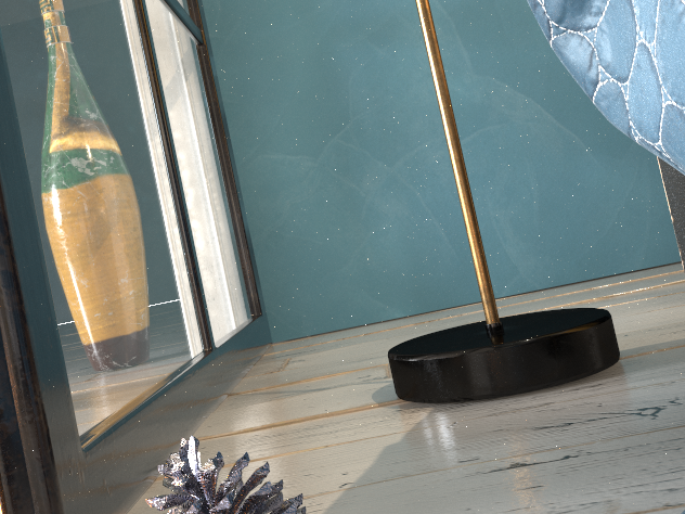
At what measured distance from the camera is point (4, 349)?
0.60 m

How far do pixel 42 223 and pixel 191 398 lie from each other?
1.34 feet

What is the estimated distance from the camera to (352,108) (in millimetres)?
1966

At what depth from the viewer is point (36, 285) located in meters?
0.64

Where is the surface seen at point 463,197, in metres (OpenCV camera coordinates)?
(0.13, -0.06, 1.02)

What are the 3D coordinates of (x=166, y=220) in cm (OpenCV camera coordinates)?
(-22, -5, 118)

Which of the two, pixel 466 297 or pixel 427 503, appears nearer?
pixel 427 503

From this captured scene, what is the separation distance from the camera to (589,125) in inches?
77.1

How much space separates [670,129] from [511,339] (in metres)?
0.55

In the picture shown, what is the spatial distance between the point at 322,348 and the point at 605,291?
501 mm

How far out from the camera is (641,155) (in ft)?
6.42

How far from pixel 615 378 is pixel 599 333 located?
0.18 ft

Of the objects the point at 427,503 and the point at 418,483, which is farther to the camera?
the point at 418,483

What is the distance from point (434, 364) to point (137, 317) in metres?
0.29

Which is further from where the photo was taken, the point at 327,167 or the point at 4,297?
the point at 327,167

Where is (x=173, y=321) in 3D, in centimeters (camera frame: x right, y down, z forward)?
(-20, 8, 111)

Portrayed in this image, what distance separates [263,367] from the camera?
1597 millimetres

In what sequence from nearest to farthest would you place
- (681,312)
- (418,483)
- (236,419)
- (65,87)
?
(418,483), (65,87), (236,419), (681,312)

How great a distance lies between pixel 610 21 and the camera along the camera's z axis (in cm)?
43

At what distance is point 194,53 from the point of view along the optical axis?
69.5 inches

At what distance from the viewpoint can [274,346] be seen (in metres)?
1.94

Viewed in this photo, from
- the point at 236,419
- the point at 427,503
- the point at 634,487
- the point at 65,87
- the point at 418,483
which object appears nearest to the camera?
the point at 634,487
